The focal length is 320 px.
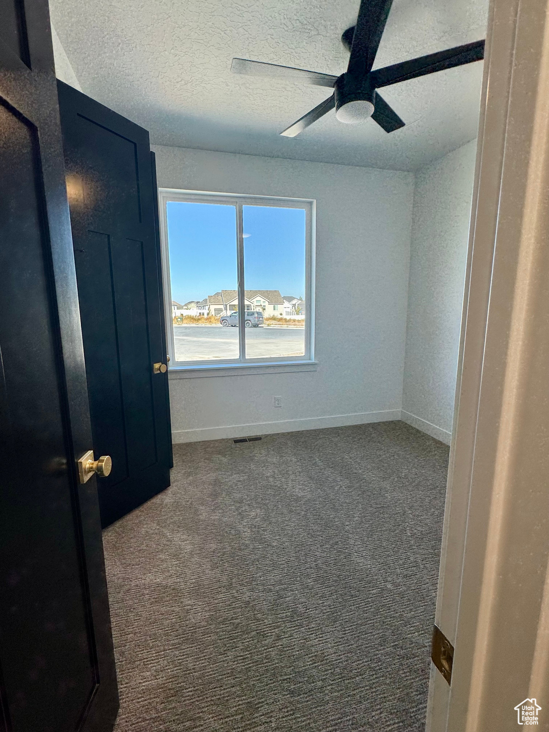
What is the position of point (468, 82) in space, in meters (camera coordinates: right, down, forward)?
(1.19, -1.74, 1.97)

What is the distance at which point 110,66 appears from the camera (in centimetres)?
188

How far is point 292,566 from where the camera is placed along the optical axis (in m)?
1.71

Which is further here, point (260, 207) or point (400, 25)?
point (260, 207)

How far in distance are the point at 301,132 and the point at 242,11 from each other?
103cm

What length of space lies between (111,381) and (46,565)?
1.37 meters

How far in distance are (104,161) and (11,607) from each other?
206 centimetres

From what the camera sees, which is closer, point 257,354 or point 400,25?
point 400,25

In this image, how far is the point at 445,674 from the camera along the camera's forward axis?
1.45 ft

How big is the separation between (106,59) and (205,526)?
281 cm

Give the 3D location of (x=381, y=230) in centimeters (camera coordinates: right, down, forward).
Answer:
(115, -146, 346)

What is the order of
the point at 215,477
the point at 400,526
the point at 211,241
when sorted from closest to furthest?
1. the point at 400,526
2. the point at 215,477
3. the point at 211,241

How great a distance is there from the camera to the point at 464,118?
2.41 metres

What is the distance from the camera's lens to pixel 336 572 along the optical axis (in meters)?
1.67

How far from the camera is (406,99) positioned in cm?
217

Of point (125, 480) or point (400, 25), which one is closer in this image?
point (400, 25)

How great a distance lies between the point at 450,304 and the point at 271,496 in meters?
2.41

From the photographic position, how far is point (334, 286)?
11.3ft

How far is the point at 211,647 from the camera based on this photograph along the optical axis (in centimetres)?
130

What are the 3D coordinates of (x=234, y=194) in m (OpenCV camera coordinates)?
(-0.38, -1.64, 3.07)

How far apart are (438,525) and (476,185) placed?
2.23 m

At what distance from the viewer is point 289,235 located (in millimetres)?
3359

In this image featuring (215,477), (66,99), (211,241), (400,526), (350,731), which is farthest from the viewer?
(211,241)
